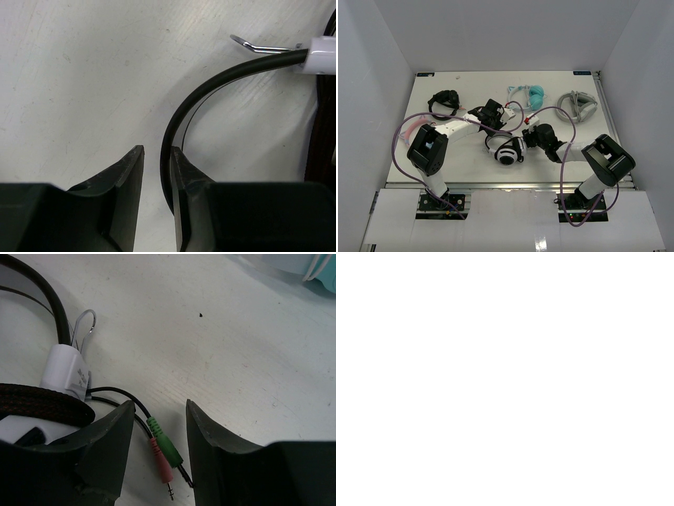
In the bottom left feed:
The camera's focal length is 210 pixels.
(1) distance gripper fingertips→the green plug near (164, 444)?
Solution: 3.0 centimeters
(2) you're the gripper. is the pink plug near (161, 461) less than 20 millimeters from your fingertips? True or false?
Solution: false
